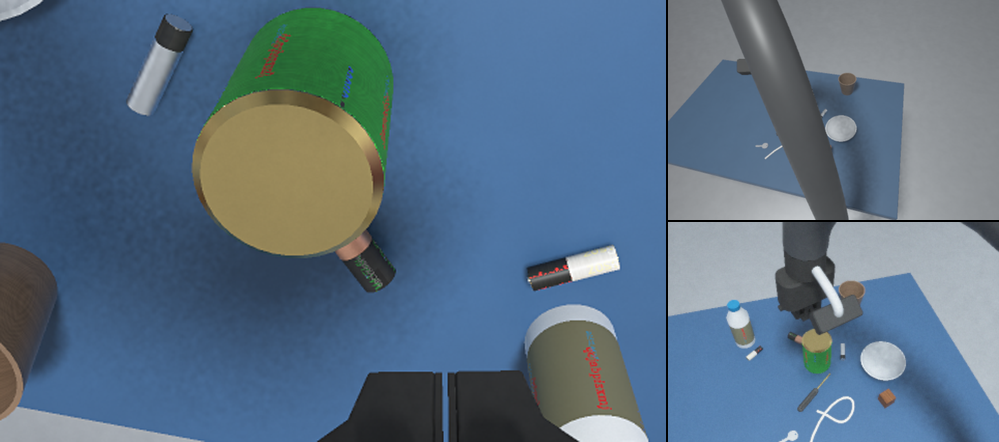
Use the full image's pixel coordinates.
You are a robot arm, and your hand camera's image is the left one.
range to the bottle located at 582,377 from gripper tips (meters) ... 0.32
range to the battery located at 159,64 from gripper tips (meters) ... 0.32
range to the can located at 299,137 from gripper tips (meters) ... 0.20
